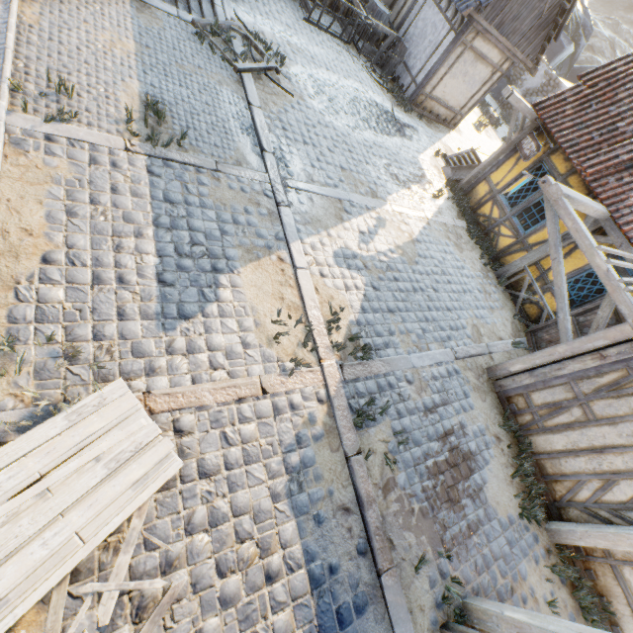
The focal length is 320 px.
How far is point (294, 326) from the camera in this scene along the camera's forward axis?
5.12 meters

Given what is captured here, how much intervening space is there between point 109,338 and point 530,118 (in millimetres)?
11329

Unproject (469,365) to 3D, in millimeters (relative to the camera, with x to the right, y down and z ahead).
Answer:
(3423, 1097, 7090)

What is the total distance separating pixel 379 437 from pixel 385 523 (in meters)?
1.15

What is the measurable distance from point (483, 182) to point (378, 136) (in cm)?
373

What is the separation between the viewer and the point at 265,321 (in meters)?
4.91

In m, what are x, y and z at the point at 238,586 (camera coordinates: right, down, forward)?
(-0.82, 2.85, 3.35)

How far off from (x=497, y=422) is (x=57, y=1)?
38.1 ft

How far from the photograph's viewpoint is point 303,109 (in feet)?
27.1

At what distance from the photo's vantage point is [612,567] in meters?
5.55

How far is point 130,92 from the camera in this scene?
5.57 meters

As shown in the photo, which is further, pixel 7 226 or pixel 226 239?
pixel 226 239

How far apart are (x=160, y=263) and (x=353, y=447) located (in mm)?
3839

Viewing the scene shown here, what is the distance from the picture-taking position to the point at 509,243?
9.67 m

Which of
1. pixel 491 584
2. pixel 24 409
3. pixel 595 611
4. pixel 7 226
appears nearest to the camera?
pixel 24 409

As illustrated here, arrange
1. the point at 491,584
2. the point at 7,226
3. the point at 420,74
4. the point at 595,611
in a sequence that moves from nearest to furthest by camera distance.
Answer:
the point at 7,226 → the point at 491,584 → the point at 595,611 → the point at 420,74

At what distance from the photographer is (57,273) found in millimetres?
3758

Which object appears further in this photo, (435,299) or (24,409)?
(435,299)

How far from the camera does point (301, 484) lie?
4125mm

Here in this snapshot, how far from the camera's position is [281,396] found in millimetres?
4512

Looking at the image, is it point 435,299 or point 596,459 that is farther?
point 435,299

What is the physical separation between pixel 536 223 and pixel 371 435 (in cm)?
818

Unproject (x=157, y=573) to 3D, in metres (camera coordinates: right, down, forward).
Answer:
(-1.54, 2.49, 3.08)
